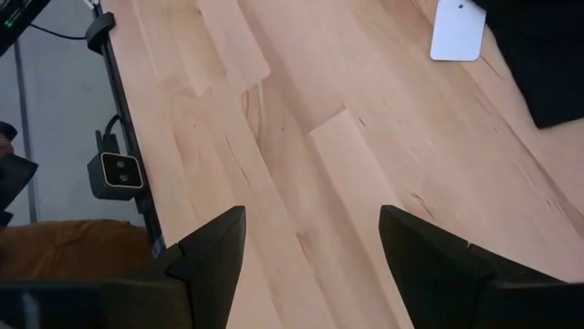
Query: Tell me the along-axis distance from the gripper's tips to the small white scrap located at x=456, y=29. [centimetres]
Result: Only counting the approach direction, the small white scrap located at x=456, y=29 is forward of the fingertip plane by 16.4 centimetres.
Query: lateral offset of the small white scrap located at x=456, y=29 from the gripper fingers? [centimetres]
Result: The off-center distance of the small white scrap located at x=456, y=29 from the gripper centerline is 12.3 centimetres right.
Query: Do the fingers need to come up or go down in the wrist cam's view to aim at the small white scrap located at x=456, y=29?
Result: From the wrist cam's viewpoint, getting the tool on the small white scrap located at x=456, y=29 means going up.
